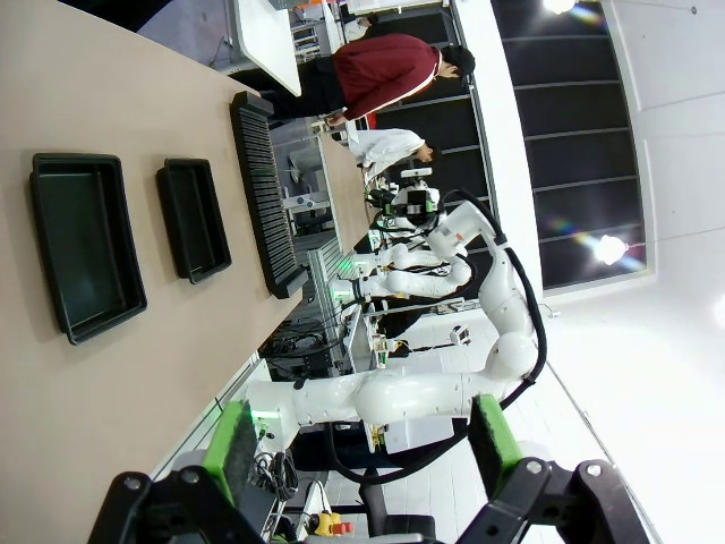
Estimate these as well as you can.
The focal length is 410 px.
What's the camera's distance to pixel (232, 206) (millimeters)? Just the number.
830
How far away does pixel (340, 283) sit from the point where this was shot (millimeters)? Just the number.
2096
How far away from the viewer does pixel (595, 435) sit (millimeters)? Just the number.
2805
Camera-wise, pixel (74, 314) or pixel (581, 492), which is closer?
pixel (581, 492)
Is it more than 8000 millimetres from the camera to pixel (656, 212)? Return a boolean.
False
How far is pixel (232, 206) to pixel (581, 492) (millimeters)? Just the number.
832
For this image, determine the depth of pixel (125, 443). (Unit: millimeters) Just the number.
414
